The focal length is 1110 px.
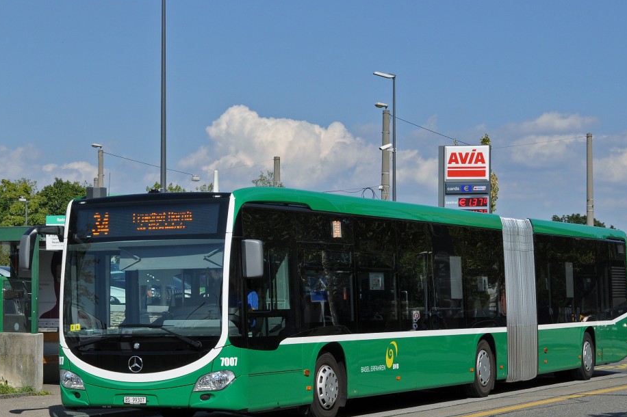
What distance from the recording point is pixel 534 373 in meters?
19.5

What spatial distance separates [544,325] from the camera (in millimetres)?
20084

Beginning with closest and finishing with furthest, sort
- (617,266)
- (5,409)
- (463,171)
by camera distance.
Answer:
(5,409)
(617,266)
(463,171)

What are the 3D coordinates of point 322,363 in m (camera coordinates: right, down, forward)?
(0.11, 1.94, 13.86)

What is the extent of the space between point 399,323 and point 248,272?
3.93 m

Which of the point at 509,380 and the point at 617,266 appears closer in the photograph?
the point at 509,380

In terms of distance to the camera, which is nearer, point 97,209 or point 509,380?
point 97,209

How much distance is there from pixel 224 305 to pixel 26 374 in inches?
252

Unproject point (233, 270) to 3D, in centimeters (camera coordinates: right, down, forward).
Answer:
(-90, 69, 1239)

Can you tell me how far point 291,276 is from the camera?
43.9 feet

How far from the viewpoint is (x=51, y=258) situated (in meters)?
21.1

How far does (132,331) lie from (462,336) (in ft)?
21.1

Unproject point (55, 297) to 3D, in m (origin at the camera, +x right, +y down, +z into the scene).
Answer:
(-5.01, 1.72, 21.58)

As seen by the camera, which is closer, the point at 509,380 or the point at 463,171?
the point at 509,380

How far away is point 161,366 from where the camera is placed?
12.4 m

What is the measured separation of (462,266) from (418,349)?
85.8 inches

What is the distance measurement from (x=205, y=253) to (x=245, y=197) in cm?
83

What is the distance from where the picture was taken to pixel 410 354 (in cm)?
1571

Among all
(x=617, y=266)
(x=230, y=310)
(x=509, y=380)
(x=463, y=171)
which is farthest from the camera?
(x=463, y=171)

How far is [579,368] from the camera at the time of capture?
21.6 m

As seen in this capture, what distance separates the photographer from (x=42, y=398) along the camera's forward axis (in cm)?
1656

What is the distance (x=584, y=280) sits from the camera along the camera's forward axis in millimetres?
21651

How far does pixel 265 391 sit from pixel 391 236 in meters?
3.78
